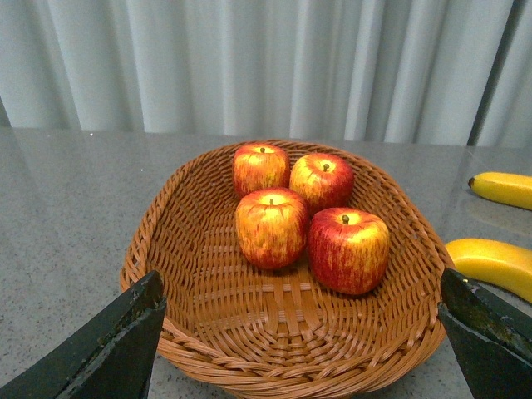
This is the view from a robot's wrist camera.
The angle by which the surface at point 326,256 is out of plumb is 7°.
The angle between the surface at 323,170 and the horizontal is 12°.
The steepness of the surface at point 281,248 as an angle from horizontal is 83°.
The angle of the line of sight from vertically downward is 61°.
